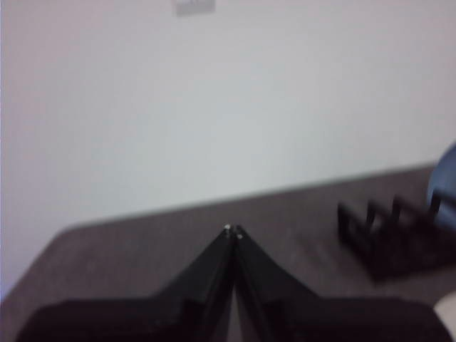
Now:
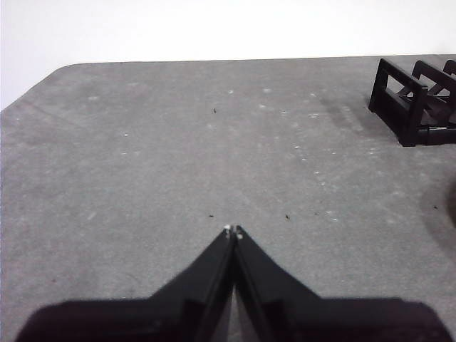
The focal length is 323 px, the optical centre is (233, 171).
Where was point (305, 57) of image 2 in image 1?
[277, 188]
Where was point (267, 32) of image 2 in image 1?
[241, 173]
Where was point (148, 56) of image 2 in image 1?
[139, 209]
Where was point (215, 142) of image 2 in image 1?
hidden
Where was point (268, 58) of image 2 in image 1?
[245, 193]
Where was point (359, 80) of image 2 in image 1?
[327, 208]
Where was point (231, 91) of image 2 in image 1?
hidden
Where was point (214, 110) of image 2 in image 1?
hidden
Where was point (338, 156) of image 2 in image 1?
hidden
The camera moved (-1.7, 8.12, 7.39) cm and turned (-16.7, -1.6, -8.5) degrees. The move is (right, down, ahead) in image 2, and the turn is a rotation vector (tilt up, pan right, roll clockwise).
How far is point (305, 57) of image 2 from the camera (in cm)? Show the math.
In image 1: (277, 188)
Lens distortion: small
With the camera's turn undone = (277, 188) rotated by (16.7, 1.6, 8.5) degrees = (292, 100)
Parallax in y = 100 − 57 = 43 px
Pixels from centre = 100 − 171 = -71 px
Depth = (focal length × move down − pixels from centre × move ahead) ÷ parallax = (323 × 8.12 − (-71) × 7.39) ÷ 43 = (2622.76 − (-524.69)) ÷ 43 = 3147.45 ÷ 43 = 73.2 cm
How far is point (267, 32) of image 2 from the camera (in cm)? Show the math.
In image 1: (241, 173)
Lens distortion: small
With the camera's turn undone = (241, 173) rotated by (16.7, 1.6, 8.5) degrees = (257, 79)
Parallax in y = 79 − 32 = 47 px
Pixels from centre = 79 − 171 = -92 px
Depth = (focal length × move down − pixels from centre × move ahead) ÷ parallax = (323 × 8.12 − (-92) × 7.39) ÷ 47 = (2622.76 − (-679.88)) ÷ 47 = 3302.64 ÷ 47 = 70.3 cm
